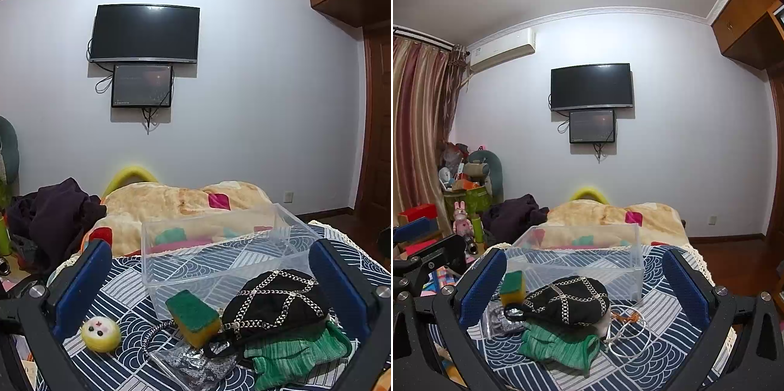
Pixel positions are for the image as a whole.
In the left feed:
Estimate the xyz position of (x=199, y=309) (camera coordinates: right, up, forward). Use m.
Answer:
(0.003, -0.124, 0.237)

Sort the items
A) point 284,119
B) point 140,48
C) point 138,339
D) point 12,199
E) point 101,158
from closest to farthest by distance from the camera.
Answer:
1. point 138,339
2. point 12,199
3. point 140,48
4. point 101,158
5. point 284,119

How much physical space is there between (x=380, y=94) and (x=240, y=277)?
2406 mm

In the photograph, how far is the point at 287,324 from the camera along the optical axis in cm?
19.6

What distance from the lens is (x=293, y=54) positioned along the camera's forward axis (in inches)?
62.94

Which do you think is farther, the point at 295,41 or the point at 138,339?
the point at 295,41

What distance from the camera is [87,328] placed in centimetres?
23.1

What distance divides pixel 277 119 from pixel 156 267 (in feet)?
5.546

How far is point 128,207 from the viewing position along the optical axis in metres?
0.845

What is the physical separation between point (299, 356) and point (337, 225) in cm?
220.7

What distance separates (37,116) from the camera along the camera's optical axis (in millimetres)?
1339

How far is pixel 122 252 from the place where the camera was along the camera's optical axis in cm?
67.6

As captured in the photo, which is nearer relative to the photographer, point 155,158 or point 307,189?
point 155,158

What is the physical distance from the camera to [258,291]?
0.249m

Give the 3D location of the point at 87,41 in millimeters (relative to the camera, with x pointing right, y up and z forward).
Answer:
(-773, 1037, 1264)

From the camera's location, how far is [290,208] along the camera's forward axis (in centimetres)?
203.7

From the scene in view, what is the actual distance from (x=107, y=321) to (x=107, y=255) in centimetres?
19.4

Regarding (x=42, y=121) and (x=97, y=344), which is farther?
(x=42, y=121)

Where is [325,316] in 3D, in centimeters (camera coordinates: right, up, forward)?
(13.0, -12.8, 19.5)

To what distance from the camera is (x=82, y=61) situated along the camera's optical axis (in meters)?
1.306

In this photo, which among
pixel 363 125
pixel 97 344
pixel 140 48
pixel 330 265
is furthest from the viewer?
pixel 363 125

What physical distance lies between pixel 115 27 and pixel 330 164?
2.167m

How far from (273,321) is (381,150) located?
232.7 cm
